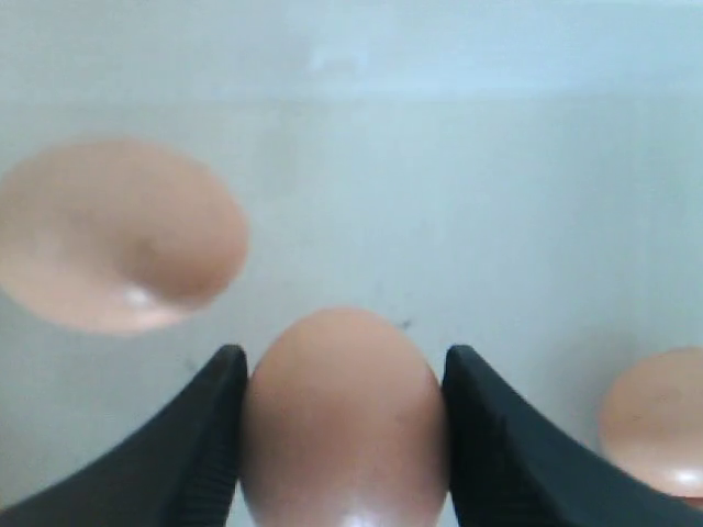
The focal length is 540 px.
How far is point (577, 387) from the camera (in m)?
0.20
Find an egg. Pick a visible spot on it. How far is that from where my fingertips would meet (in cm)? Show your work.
Where the fingertips would meet: at (347, 384), depth: about 12.0 cm
Egg: at (345, 417), depth: about 9.2 cm
Forward = object depth - fingertip depth = 9.2 - 12.0 = -2.8 cm
Right of the fingertips: about 0.0 cm
Down from the fingertips: about -0.2 cm
Straight-line distance = sqrt(forward^2 + right^2 + down^2) = sqrt((-2.8)^2 + 0.0^2 + (-0.2)^2) = 2.8 cm
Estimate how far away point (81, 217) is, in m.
0.12
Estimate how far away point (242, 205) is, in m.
0.17
